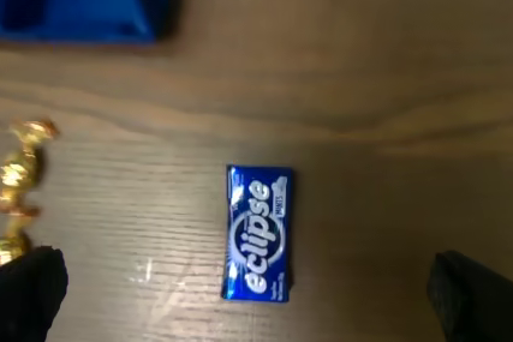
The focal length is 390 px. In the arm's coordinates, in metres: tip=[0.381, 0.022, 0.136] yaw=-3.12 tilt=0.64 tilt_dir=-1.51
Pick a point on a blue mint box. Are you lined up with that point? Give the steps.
Blue mint box: at (256, 282)
Where the gripper would land if lowered straight down: (258, 214)
Gap right in the image ≈ -0.001 m
Gap up in the image ≈ -0.037 m
Image right, in the arm's axes = (cos(yaw), sin(yaw)) = (cos(-3.12), sin(-3.12)) = (-1.000, -0.022)
Image up, in the arm's axes = (-sin(yaw), cos(yaw)) = (0.022, -1.000)
Move = gap right × image right + gap up × image up = -0.001 × (-1.000, -0.022) + (-0.037) × (0.022, -1.000) = (0.000, 0.037) m
New position = tip + move = (0.381, 0.022) + (0.000, 0.037) = (0.381, 0.059) m
Distance to move = √(0.000² + 0.037²) = 0.037 m
Lined up (within 0.02 m)? 0.037 ≥ 0.02, so no
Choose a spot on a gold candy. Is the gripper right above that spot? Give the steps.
Gold candy: at (21, 167)
Where the gripper would land if lowered straight down: (258, 214)
Gap right in the image ≈ -0.149 m
Gap up in the image ≈ 0.025 m
Image right, in the arm's axes = (cos(yaw), sin(yaw)) = (cos(-3.12), sin(-3.12)) = (-1.000, -0.022)
Image up, in the arm's axes = (-sin(yaw), cos(yaw)) = (0.022, -1.000)
Move = gap right × image right + gap up × image up = -0.149 × (-1.000, -0.022) + 0.025 × (0.022, -1.000) = (0.150, -0.022) m
New position = tip + move = (0.381, 0.022) + (0.150, -0.022) = (0.531, 0.000) m
Distance to move = √(0.150² + (-0.022)²) = 0.152 m
Lined up (within 0.02 m)? 0.152 ≥ 0.02, so no
